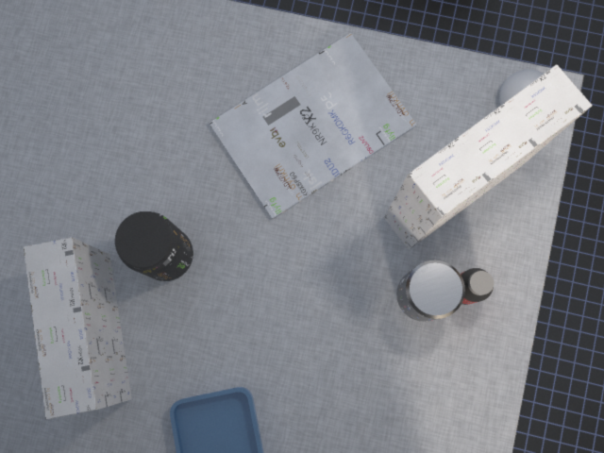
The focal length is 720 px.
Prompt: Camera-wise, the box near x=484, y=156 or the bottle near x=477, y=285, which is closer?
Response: The box.

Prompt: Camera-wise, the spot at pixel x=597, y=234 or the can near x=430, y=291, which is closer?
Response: The can near x=430, y=291.

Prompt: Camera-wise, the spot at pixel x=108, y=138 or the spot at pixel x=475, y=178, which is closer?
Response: The spot at pixel x=475, y=178.

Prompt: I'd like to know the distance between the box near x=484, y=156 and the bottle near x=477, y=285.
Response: About 209 millimeters.

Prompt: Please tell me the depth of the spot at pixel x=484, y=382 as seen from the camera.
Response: About 995 millimeters.

